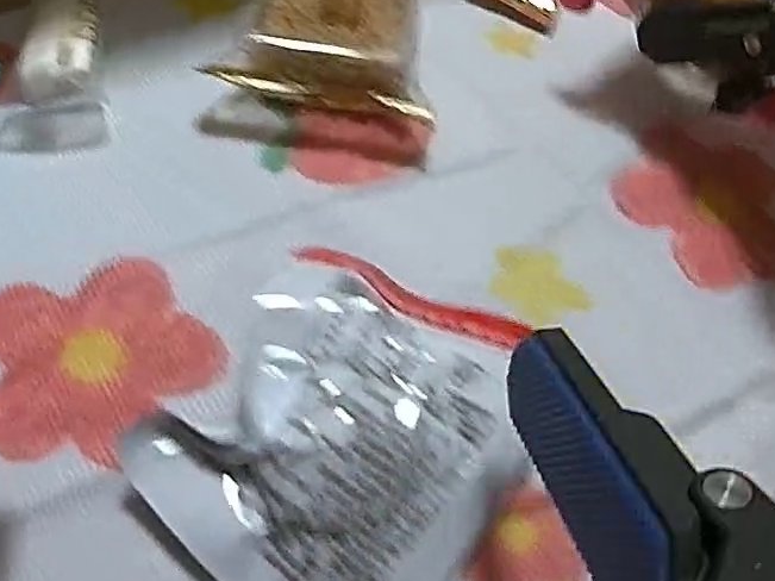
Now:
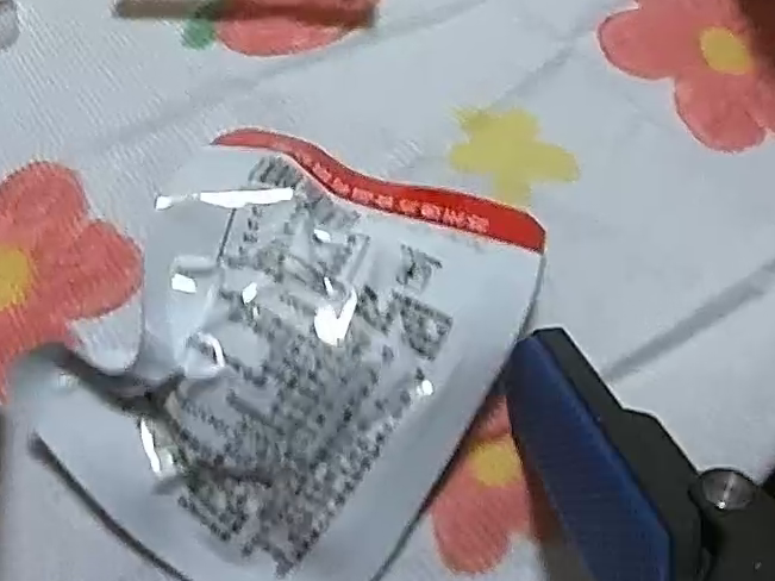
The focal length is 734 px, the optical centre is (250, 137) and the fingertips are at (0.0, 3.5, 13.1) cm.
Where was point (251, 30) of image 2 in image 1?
[319, 159]
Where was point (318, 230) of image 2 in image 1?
[388, 337]
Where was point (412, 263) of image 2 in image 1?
[461, 368]
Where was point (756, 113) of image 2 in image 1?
[740, 260]
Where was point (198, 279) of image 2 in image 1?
[285, 369]
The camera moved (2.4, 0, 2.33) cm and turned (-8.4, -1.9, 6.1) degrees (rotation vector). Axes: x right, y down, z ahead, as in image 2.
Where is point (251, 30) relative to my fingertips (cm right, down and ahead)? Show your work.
Same point in image 1: (319, 159)
Lens distortion: small
Without the rotation = (319, 159) rotated by (8.4, 1.9, -6.1) degrees = (340, 42)
Parallax in x = 340 - 251 = 89 px
Pixels from centre = 340 - 250 = 90 px
Depth = (focal length × move right - pixels from centre × move ahead) / parallax = (734 × 2.4 - 90 × 2.33) / 89 = (1761.6 - 209.7) / 89 = 1551.9 / 89 = 17.4 cm
Right of the camera = (x - centre x) × depth / focal length = (251 - 250) × 17.4 / 734 = 0.0 cm
Down from the camera = (y - centre y) × depth / focal length = (30 - 137) × 17.4 / 734 = -2.5 cm
Offset = (right, down, depth) - fingertips = (0.0, -2.5, 17.4) - (0.0, 3.5, 13.1) = (0.0, -6.0, 4.3) cm
Would closing now pinch that exact spot? no
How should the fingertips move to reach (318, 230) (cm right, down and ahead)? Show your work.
Same point in image 1: (388, 337)
Lens distortion: small
Without the rotation = (388, 337) rotated by (8.4, 1.9, -6.1) degrees = (424, 210)
Parallax in x = 424 - 318 = 106 px
Pixels from centre = 424 - 250 = 174 px
Depth = (focal length × move right - pixels from centre × move ahead) / parallax = (734 × 2.4 - 174 × 2.33) / 106 = (1761.6 - 405.42) / 106 = 1356.18 / 106 = 12.8 cm
Right of the camera = (x - centre x) × depth / focal length = (318 - 250) × 12.8 / 734 = 1.2 cm
Down from the camera = (y - centre y) × depth / focal length = (230 - 137) × 12.8 / 734 = 1.6 cm
Offset = (right, down, depth) - fingertips = (1.2, 1.6, 12.8) - (0.0, 3.5, 13.1) = (1.2, -1.9, -0.3) cm
Would closing now pinch that exact spot? no
